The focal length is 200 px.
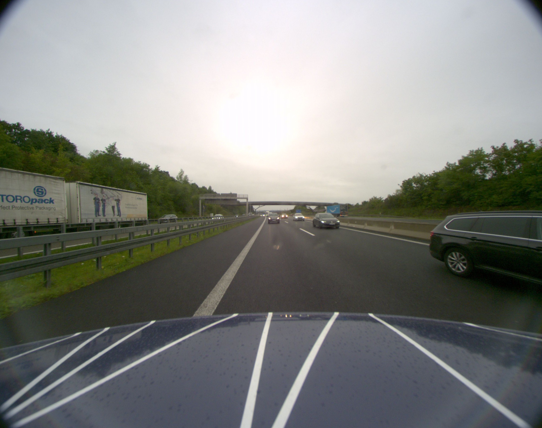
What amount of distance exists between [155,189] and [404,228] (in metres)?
47.0

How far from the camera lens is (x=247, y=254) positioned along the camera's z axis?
8055 millimetres

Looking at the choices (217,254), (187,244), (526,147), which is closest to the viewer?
(217,254)

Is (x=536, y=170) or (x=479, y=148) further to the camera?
(x=479, y=148)

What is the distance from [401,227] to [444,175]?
109 ft

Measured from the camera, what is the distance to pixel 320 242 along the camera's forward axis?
10.6 m

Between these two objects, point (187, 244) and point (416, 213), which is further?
point (416, 213)

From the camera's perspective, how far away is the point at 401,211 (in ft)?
151

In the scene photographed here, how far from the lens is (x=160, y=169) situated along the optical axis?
5003cm

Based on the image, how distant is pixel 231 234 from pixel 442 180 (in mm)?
39608

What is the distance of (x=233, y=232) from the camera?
703 inches

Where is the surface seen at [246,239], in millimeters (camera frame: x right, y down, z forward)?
(-1618, 1689, 12941)

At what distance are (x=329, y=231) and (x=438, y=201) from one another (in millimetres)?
34334

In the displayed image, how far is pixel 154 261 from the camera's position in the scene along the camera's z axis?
7399mm

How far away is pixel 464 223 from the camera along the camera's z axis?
441 centimetres

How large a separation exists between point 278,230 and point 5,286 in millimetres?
15499

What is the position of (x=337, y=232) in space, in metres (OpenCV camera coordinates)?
(4.96, 1.45, 14.71)

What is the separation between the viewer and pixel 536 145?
84.8ft

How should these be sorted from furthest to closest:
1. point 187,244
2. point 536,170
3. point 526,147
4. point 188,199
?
point 188,199
point 526,147
point 536,170
point 187,244

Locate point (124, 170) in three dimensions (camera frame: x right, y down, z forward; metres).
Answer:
(-29.62, -8.67, 39.54)

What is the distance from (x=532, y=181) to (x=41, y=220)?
48.0m

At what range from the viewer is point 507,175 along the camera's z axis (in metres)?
27.4

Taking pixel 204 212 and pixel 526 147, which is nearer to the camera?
pixel 526 147
